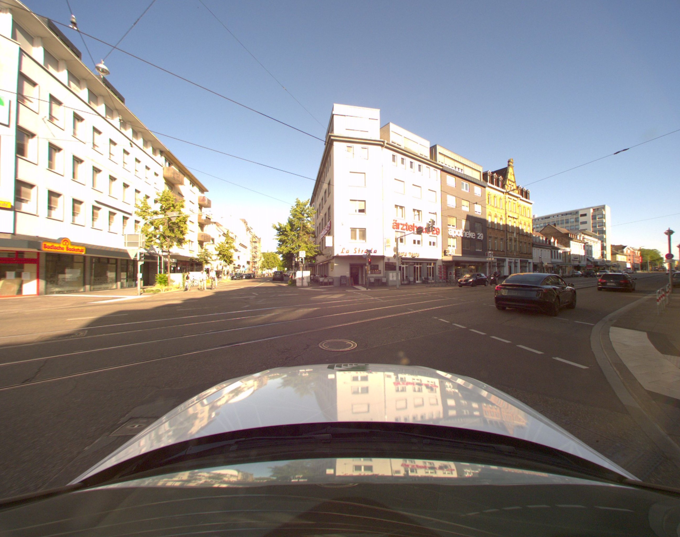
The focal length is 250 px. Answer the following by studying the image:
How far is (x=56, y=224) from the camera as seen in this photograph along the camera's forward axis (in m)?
16.8

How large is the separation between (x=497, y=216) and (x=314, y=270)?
115ft

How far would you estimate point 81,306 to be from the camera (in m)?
12.0

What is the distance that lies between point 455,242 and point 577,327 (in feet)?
107

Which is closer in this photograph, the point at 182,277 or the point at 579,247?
the point at 182,277

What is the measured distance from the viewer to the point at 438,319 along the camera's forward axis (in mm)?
7788

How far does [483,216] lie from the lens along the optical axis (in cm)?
4238

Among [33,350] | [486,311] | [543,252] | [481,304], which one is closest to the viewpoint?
[33,350]

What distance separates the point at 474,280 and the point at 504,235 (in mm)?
28106

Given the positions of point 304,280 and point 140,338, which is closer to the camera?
point 140,338

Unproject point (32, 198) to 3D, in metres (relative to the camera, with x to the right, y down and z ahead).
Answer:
(-18.75, -4.08, 15.27)

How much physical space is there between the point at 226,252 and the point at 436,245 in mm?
33304

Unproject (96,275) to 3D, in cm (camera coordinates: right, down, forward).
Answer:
(-2448, 83, 2508)

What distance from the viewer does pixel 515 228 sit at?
4946 cm

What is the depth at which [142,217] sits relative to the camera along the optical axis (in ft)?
73.5

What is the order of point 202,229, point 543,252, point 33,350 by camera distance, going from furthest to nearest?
point 543,252 → point 202,229 → point 33,350

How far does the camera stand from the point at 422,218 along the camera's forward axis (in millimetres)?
33049

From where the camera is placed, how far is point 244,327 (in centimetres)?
691

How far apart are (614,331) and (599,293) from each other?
53.1 ft

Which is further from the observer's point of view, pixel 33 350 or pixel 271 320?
pixel 271 320

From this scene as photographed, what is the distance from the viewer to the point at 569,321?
7.74 metres

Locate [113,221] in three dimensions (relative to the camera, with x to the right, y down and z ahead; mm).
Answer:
(-20328, -3893, 22332)

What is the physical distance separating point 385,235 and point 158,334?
25315mm
